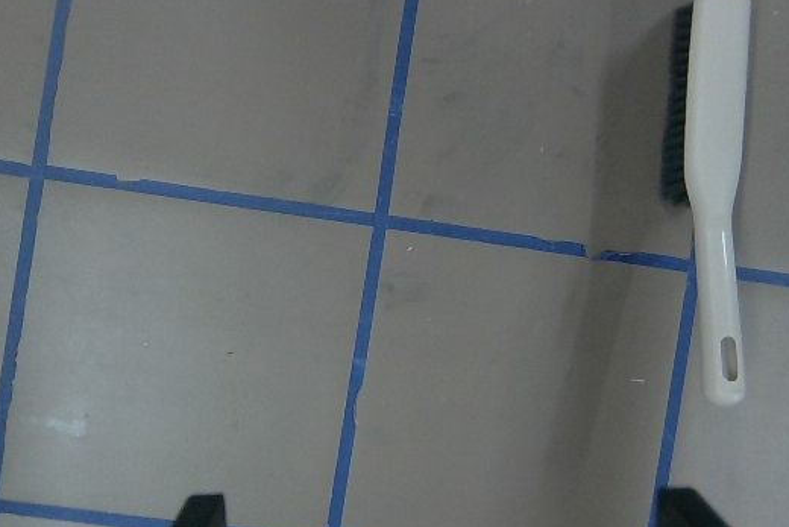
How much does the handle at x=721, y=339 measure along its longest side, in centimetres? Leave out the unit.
12.4
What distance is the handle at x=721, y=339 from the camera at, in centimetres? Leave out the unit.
45.3
